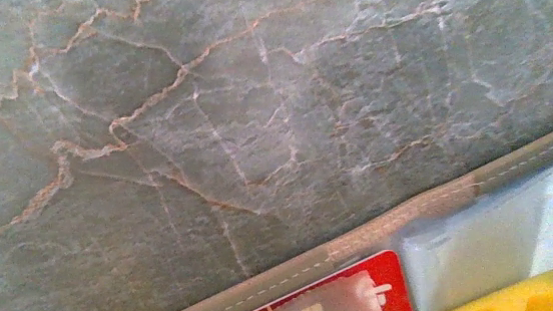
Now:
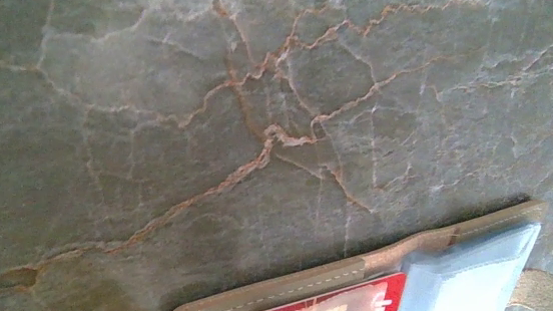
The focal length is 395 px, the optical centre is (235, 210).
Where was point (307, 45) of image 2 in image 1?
[59, 50]
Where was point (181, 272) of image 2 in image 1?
[22, 304]
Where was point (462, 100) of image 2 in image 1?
[345, 54]
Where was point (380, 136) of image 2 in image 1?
[223, 124]
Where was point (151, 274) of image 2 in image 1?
out of view
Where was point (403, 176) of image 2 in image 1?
[289, 163]
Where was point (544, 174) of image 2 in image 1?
out of view
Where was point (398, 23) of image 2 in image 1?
out of view
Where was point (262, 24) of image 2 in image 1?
out of view
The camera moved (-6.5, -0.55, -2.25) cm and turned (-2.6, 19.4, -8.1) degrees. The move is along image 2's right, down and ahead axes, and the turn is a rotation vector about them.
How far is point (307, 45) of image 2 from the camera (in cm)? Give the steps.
Match in image 1: (59, 50)
Lens distortion: small
Corrected for the turn = (59, 50) rotated by (2.6, -19.4, 8.1) degrees = (-109, -55)
Disparity in x = -109 − 307 = -416 px
Pixels from centre = -109 − 235 = -344 px
Depth = (focal length × move right − pixels from centre × move ahead) / disparity = (395 × (-6.5) − (-344) × (-2.25)) / (-416) = (-2567.5 − 774) / (-416) = -3341.5 / (-416) = 8.0 cm
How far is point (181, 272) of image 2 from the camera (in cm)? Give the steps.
Match in image 1: (22, 304)
Lens distortion: small
Corrected for the turn = (22, 304) rotated by (2.6, -19.4, 8.1) degrees = (-211, 260)
Disparity in x = -211 − 181 = -392 px
Pixels from centre = -211 − 235 = -446 px
Depth = (focal length × move right − pixels from centre × move ahead) / disparity = (395 × (-6.5) − (-446) × (-2.25)) / (-392) = (-2567.5 − 1003.5) / (-392) = -3571 / (-392) = 9.1 cm
